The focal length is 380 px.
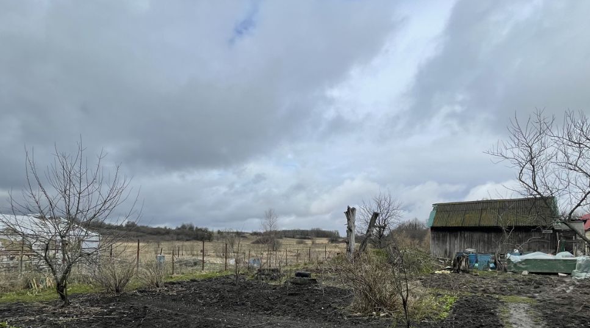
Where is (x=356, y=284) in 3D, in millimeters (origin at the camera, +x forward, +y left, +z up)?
(7790, -1246, -2457)

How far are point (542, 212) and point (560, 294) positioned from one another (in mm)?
3793

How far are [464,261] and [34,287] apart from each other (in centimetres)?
1834

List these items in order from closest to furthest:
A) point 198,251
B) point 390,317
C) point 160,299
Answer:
point 390,317 → point 160,299 → point 198,251

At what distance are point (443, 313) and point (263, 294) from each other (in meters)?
4.78

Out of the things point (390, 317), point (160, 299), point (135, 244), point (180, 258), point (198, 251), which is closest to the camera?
point (390, 317)

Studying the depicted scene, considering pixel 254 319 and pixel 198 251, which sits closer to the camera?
pixel 254 319

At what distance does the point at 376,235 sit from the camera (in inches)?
751

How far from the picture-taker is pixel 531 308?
895 centimetres

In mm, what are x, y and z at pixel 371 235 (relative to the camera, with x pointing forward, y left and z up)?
(17968, -3594, -3361)

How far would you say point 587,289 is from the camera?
11.5 meters

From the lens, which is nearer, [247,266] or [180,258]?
[247,266]

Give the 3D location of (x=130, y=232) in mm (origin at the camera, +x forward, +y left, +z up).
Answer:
(9543, 4104, -1716)

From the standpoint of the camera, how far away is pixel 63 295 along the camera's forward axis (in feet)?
27.2

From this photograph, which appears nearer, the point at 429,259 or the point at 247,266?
the point at 247,266

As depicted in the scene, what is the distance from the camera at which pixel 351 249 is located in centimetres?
1559

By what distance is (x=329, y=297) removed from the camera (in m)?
9.90

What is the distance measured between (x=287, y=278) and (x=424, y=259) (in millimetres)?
8472

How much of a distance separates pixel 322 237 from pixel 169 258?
4337cm

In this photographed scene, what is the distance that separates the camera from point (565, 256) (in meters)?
17.1

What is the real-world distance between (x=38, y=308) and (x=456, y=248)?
23831 mm

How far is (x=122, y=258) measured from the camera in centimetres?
1088

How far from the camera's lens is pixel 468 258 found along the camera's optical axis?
20120 mm
